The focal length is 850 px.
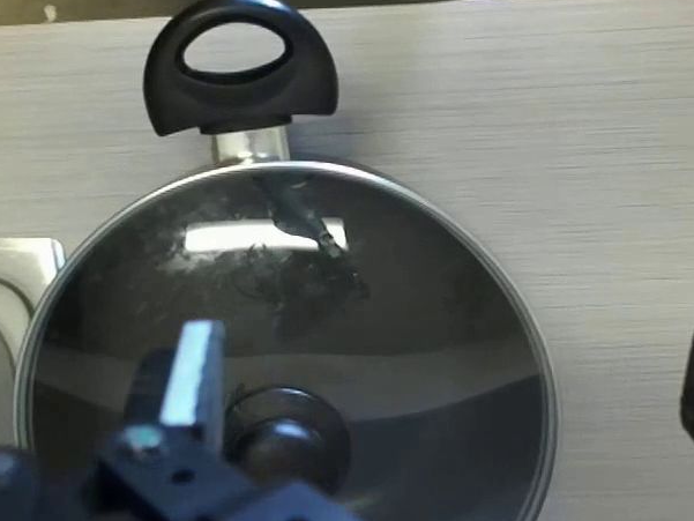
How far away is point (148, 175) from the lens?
17.70 inches

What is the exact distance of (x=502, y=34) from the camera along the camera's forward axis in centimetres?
44.4

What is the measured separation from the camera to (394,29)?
43.9 cm

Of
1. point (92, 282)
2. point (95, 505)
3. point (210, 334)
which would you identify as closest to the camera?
point (95, 505)

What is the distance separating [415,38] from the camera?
441 millimetres

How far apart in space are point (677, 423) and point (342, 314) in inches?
8.97

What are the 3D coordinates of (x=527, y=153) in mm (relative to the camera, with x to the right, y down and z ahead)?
(96, -58, 462)

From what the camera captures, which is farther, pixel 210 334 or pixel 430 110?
pixel 430 110

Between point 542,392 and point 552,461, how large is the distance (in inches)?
1.17

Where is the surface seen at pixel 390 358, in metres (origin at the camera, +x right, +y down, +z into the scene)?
(0.020, 0.045, 0.395)

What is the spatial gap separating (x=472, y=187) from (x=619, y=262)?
0.095 m

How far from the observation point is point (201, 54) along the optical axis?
421 millimetres

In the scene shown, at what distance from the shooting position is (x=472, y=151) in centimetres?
45.8

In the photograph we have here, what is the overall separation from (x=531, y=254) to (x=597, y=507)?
6.27 inches

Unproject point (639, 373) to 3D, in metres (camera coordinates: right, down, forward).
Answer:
(0.165, 0.064, 0.494)

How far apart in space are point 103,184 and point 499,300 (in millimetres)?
219

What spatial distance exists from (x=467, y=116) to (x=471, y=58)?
0.098 ft

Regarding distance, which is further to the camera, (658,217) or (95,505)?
(658,217)

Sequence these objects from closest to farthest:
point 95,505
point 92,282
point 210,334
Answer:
point 95,505
point 210,334
point 92,282

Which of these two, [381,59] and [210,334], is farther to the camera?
[381,59]

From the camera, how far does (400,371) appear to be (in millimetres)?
395

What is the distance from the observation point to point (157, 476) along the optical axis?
4.21 inches

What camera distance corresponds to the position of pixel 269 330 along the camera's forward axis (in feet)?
1.291
